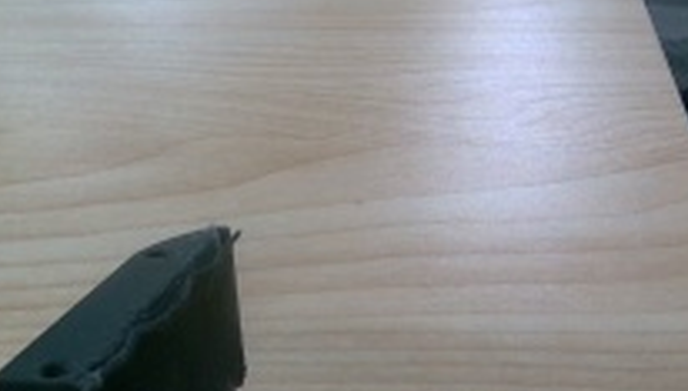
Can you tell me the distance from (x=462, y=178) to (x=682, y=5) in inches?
58.07

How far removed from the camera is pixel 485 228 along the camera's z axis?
0.180 m

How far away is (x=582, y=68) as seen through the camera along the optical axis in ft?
0.775

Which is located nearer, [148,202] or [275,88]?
[148,202]

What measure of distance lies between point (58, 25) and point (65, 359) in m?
0.228

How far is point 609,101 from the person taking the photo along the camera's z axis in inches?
8.63

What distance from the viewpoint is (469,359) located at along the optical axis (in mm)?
149

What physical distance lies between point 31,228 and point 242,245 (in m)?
0.052

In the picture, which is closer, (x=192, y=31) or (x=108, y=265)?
(x=108, y=265)

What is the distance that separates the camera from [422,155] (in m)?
0.204

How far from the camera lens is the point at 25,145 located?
0.718ft

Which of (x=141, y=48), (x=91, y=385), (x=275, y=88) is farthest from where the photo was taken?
(x=141, y=48)

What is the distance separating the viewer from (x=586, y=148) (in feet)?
0.663

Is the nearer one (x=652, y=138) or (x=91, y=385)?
(x=91, y=385)

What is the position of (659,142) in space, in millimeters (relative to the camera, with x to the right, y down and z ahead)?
(93, -16, 203)

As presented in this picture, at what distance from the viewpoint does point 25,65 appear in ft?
0.828

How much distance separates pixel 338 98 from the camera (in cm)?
22.9

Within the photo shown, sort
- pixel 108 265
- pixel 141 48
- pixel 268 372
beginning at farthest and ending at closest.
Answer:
pixel 141 48, pixel 108 265, pixel 268 372

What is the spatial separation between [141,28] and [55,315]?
0.132 m

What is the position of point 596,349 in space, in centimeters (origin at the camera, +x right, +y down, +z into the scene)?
(5.4, 3.3, 14.8)

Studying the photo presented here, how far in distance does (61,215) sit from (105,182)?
0.048 ft

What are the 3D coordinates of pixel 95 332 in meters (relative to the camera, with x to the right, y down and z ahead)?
(-0.023, 0.013, 0.074)
